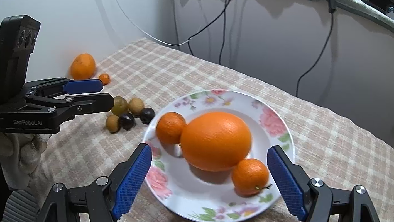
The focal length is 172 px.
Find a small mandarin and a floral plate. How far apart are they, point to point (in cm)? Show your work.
Small mandarin: at (170, 127), depth ≈ 18.2 cm
Floral plate: at (274, 120), depth ≈ 21.0 cm
Difference across the image ≈ 12.7 cm
Depth difference = 21.0 − 18.2 = 2.8 cm
Distance = √(difference across the image² + depth difference²) = √(12.7² + 2.8²) = 13.0 cm
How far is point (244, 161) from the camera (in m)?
0.15
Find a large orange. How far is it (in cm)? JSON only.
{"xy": [217, 141], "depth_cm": 15.6}
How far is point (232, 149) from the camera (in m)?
0.15
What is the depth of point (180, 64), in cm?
36.1
